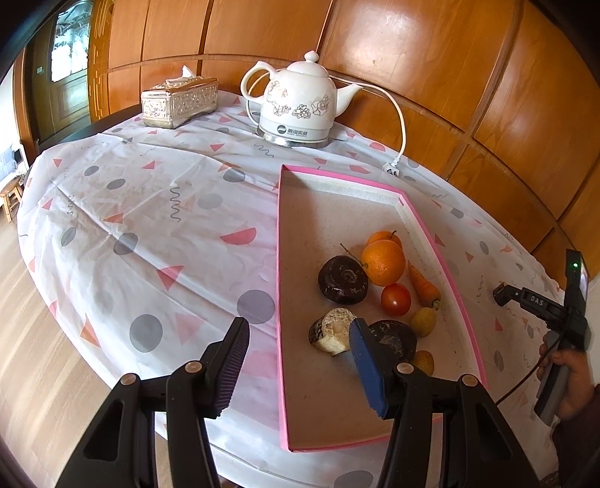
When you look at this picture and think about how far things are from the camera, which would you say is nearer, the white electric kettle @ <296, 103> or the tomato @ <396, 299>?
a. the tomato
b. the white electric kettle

a. the tomato

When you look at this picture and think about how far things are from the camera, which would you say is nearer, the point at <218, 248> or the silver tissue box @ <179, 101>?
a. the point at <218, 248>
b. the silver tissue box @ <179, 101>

a. the point at <218, 248>

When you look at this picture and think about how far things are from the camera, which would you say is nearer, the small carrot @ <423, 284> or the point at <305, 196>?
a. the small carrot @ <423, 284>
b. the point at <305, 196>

a. the small carrot @ <423, 284>

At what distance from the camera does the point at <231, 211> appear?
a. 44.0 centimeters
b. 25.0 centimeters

b. 25.0 centimeters

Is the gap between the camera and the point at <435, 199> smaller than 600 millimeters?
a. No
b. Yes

b. Yes

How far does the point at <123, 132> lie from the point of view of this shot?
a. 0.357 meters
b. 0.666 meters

a. 0.357 meters

